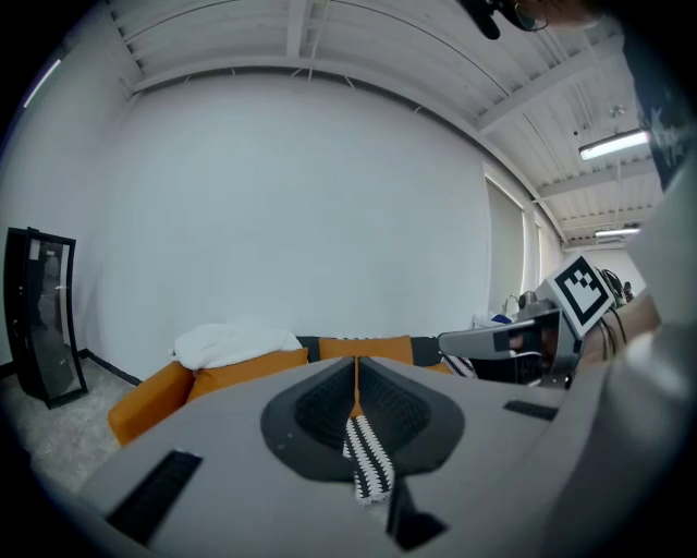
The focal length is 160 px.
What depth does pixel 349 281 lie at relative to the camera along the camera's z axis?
95.7 centimetres

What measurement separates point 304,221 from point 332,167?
0.410m

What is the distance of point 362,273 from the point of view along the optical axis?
97.5 centimetres

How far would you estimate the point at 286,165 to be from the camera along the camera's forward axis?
0.848 meters

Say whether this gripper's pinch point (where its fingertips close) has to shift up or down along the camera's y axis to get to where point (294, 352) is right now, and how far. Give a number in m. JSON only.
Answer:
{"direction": "down", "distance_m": 0.290}

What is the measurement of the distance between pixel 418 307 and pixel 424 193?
2.775 feet

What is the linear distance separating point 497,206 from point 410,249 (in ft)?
5.021

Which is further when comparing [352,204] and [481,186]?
[481,186]

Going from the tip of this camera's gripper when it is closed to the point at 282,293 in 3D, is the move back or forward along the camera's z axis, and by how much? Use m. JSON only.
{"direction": "forward", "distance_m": 0.749}

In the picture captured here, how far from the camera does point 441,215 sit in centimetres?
113.1

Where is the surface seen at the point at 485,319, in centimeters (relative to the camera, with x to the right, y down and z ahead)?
(109.5, 33.7, 108.7)

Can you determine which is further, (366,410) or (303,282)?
(303,282)

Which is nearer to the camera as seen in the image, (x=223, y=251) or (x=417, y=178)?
(x=223, y=251)

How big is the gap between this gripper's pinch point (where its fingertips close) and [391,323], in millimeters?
990

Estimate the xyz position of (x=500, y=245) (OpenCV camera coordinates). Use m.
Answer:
(1.691, -0.365, 1.445)

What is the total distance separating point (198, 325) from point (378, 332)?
3.521 ft

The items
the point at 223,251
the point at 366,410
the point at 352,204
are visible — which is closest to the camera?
the point at 366,410

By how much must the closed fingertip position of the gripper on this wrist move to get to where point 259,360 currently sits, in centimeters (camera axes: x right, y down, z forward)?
(-37.4, 28.2, 47.2)

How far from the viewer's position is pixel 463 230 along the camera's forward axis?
1.196 metres

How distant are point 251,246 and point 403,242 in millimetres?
927

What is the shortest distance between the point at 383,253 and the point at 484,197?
1342 mm

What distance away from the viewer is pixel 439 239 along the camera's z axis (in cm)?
112.5

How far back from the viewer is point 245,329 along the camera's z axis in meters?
0.669

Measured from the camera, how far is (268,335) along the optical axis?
0.699 m

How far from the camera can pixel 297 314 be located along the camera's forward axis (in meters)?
0.879

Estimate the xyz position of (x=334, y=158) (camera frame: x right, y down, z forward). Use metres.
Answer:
(-0.095, -0.772, 0.921)

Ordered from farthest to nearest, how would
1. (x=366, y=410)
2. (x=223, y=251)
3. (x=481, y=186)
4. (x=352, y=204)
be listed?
(x=481, y=186) > (x=352, y=204) > (x=223, y=251) > (x=366, y=410)
